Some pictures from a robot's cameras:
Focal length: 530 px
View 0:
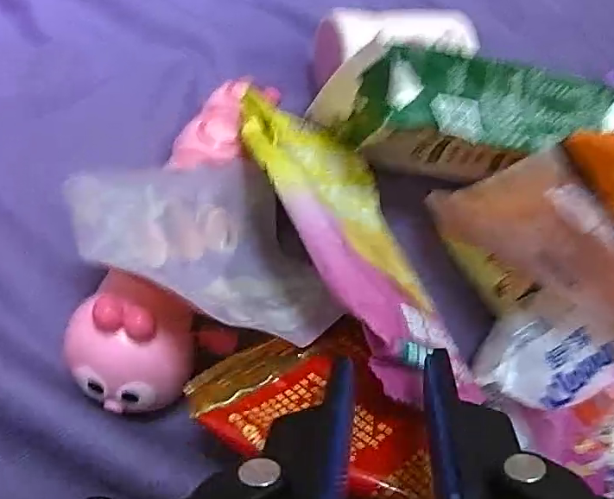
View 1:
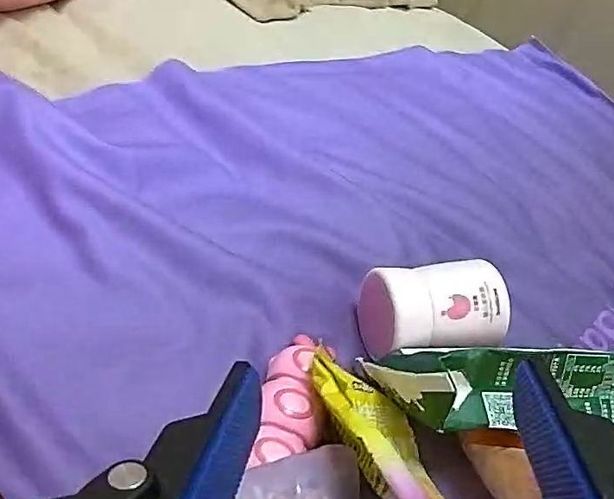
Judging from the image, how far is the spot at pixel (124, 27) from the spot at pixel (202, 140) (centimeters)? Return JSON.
{"result_cm": 23.8}
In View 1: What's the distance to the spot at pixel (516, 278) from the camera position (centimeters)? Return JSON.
{"result_cm": 33.4}
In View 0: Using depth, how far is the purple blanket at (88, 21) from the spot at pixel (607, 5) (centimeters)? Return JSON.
{"result_cm": 45.1}
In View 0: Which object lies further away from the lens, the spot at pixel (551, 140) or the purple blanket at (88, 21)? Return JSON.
{"result": "purple blanket at (88, 21)"}
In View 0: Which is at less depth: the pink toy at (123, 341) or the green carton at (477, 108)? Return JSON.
{"result": "pink toy"}
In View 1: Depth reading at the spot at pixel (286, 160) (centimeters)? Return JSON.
{"result_cm": 36.5}
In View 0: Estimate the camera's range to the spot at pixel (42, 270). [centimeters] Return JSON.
{"result_cm": 15.9}
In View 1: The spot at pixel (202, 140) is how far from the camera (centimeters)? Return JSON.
{"result_cm": 36.6}
